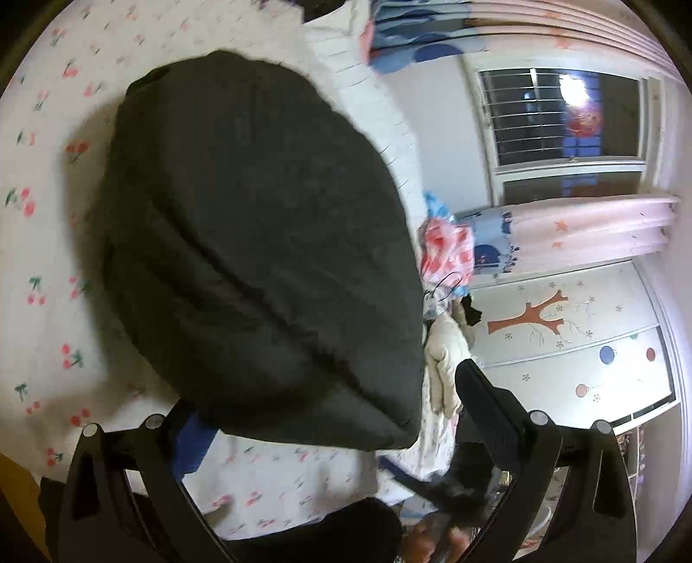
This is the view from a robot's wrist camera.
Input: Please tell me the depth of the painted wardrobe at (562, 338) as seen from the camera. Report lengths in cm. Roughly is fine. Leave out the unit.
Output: 135
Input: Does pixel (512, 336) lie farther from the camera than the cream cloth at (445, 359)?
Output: yes
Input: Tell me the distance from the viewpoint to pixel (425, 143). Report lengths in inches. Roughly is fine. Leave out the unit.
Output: 44
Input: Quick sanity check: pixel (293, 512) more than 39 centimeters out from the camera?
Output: no
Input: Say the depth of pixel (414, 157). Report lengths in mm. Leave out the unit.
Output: 1039
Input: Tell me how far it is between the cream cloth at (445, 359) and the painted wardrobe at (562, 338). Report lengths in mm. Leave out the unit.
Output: 1280
